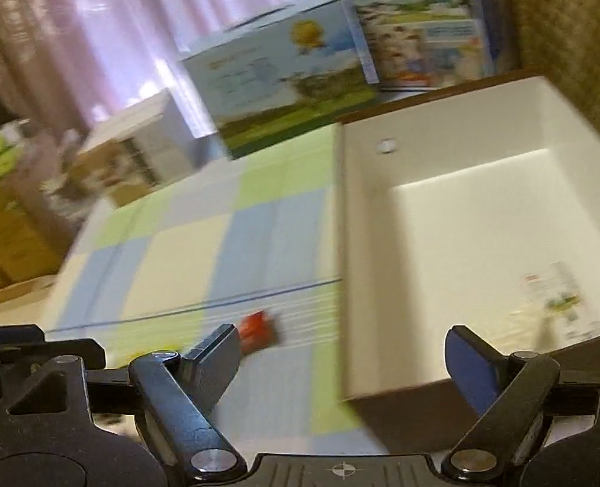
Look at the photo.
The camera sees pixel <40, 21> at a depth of 1.423 m.
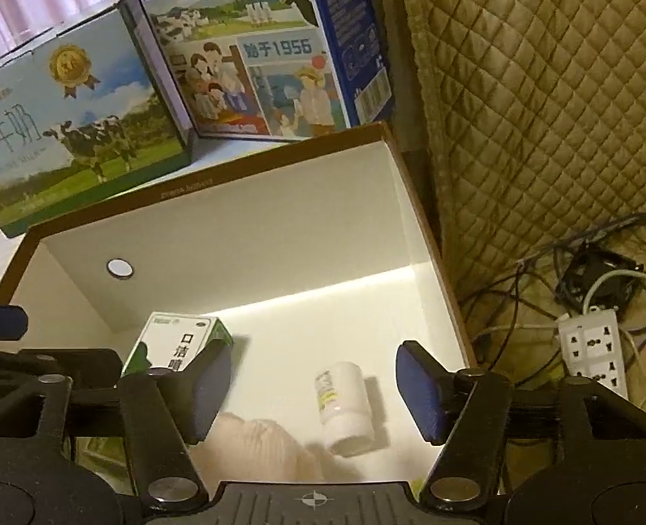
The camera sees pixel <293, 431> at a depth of 0.268 m.
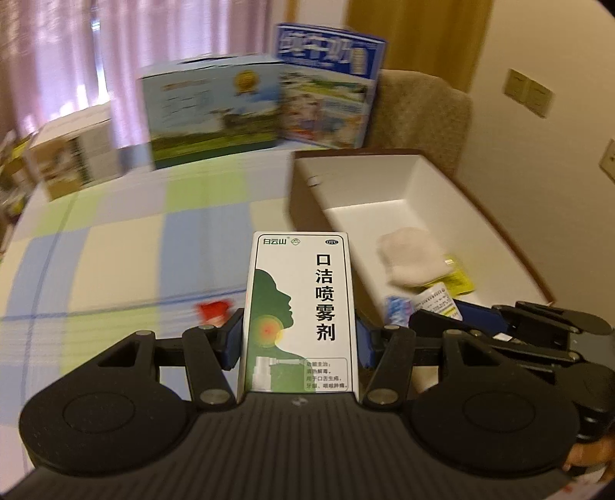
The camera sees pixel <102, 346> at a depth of 0.273 m.
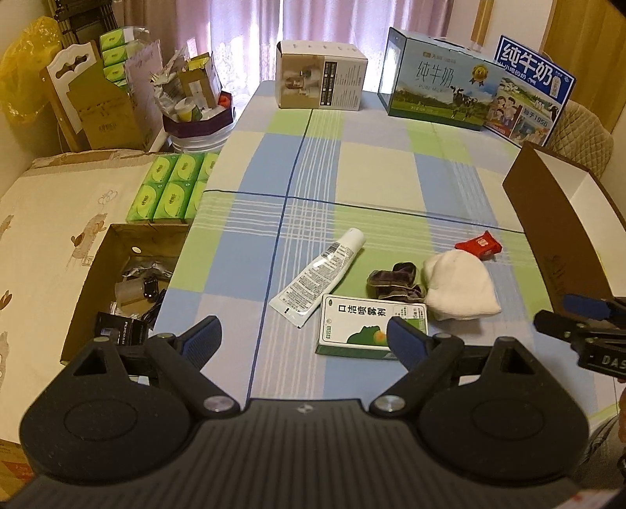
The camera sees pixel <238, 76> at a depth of 1.385 m.
